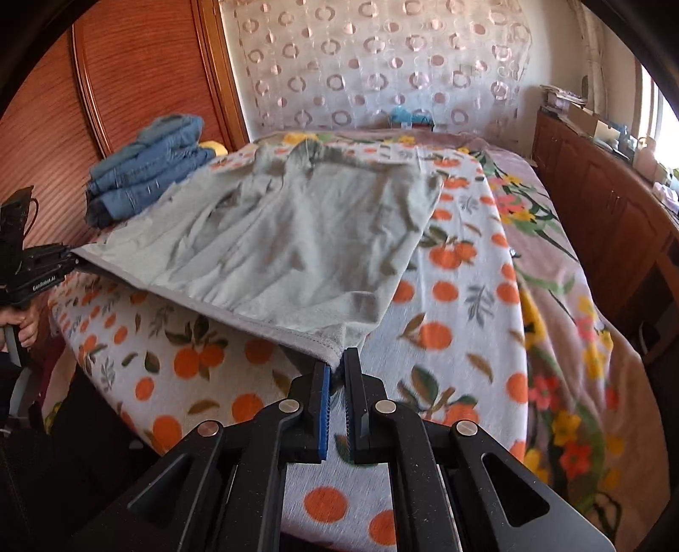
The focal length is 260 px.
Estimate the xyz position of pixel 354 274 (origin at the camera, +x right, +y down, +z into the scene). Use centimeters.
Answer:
(1.2, -1.0, 18.2)

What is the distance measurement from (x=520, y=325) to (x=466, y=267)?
0.209 ft

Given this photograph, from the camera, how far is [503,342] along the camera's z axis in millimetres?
141

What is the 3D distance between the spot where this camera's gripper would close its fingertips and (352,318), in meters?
0.032

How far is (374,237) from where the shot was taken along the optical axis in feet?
0.683

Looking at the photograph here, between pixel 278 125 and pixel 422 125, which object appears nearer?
pixel 422 125

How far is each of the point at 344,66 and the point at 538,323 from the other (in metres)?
2.090

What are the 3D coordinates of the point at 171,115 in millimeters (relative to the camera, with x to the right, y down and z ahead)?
(-353, -368, 380)

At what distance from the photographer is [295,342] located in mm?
120

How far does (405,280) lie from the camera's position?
0.186 metres

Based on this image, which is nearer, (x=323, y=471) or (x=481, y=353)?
(x=323, y=471)

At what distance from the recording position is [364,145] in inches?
15.35

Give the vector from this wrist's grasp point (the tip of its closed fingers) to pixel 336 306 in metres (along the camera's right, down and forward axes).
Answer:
(-0.001, -0.025, 0.032)

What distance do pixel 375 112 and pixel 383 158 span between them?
185.2 cm

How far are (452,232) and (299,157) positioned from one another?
24.5 cm

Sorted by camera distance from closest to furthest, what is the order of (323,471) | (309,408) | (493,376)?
(309,408) → (323,471) → (493,376)

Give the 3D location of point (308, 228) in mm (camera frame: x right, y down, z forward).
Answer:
(-25, -53, 226)

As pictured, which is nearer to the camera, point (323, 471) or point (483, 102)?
point (323, 471)

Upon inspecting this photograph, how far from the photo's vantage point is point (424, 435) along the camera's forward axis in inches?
2.40

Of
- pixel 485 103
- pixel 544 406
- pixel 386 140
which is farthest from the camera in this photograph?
pixel 485 103

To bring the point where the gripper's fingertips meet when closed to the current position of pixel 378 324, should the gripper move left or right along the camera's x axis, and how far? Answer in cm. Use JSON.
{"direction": "right", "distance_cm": 2.4}

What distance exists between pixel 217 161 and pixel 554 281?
0.824 m

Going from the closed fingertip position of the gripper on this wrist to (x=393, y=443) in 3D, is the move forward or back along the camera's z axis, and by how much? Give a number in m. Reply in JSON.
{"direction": "back", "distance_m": 0.067}

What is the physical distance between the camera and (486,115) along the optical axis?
1427 millimetres

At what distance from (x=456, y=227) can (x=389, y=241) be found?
7.6cm

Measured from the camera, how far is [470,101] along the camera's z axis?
1401 millimetres

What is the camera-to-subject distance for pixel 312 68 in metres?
1.516
